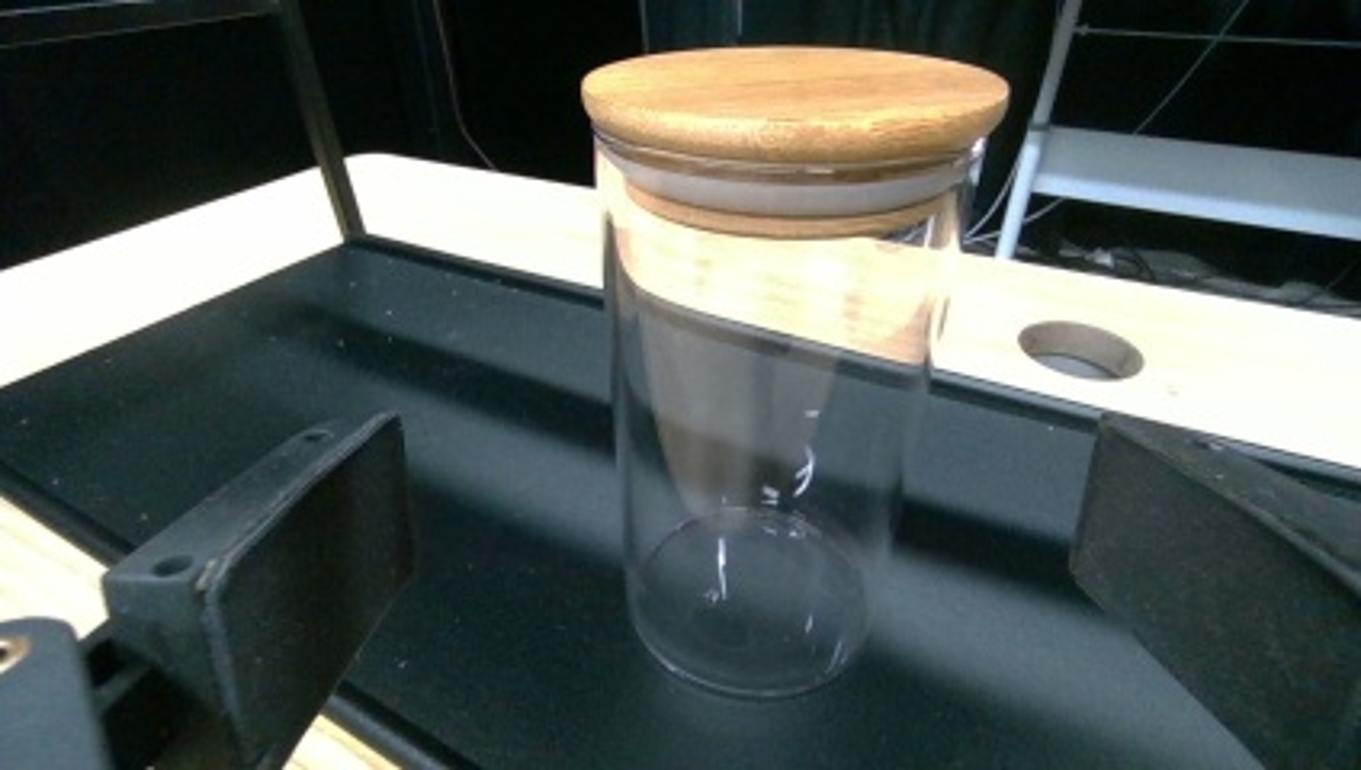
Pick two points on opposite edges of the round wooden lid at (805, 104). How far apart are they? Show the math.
Real size ~ 6.0 cm
Edge pixels: (585, 104), (1003, 104)
Apparent size = 1003 - 585 = 418 px
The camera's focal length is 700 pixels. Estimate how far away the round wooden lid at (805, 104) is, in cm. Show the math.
Depth = focal length * real size / apparent size = 700 * 6.0 / 418 = 10.0 cm
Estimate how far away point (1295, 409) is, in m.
0.270
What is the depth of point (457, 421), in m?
0.249
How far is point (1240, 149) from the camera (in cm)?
150.0
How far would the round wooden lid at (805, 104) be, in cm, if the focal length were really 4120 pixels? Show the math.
Depth = focal length * real size / apparent size = 4120 * 6.0 / 418 = 59.1 cm
